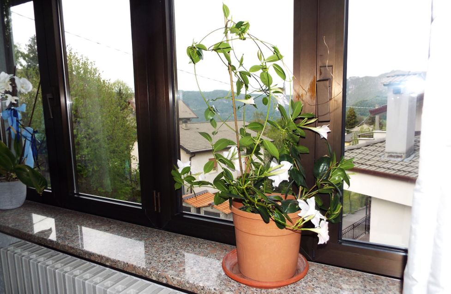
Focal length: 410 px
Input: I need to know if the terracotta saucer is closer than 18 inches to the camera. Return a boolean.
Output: false
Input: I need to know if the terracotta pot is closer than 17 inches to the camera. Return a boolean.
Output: false
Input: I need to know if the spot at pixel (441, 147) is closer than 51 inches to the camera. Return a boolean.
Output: true
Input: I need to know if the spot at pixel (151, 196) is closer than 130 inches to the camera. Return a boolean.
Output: true
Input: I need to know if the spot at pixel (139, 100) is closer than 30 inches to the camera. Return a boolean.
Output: false
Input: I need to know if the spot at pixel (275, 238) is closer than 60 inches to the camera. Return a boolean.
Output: true
